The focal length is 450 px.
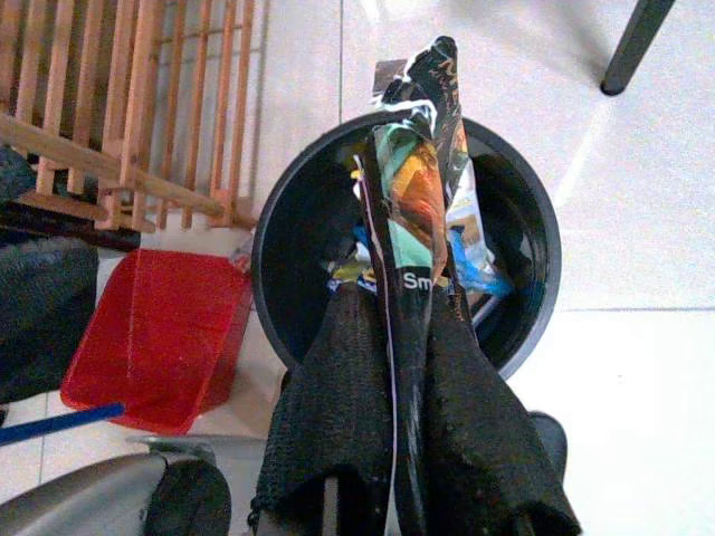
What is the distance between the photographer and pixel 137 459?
31.2 centimetres

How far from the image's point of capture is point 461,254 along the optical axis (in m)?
0.446

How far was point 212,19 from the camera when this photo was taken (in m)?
0.746

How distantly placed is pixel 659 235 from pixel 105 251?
0.846 m

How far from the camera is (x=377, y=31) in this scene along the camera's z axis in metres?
0.686

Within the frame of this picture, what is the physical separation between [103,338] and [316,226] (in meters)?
0.449

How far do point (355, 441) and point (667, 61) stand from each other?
680 millimetres

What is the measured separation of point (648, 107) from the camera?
55.3 centimetres

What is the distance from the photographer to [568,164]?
1.890ft

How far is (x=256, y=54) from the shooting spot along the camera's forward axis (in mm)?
738

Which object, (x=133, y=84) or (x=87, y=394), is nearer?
(x=133, y=84)

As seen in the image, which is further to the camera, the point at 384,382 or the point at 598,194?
the point at 598,194

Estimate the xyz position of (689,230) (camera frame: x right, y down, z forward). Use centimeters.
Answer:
(39.7, -4.0, 53.0)

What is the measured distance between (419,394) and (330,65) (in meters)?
0.720

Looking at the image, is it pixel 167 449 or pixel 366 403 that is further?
pixel 167 449

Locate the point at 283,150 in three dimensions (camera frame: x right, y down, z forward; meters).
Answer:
(-0.116, -0.180, 0.707)

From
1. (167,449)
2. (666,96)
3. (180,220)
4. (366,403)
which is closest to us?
(366,403)

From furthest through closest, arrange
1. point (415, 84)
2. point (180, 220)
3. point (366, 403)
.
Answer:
point (180, 220) → point (415, 84) → point (366, 403)

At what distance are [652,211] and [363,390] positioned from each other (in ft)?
1.985

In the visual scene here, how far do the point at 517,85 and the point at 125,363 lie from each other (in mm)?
730

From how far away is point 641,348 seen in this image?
0.532 metres

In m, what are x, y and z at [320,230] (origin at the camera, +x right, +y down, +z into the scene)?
(-0.039, -0.036, 0.480)

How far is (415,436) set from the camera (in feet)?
0.211
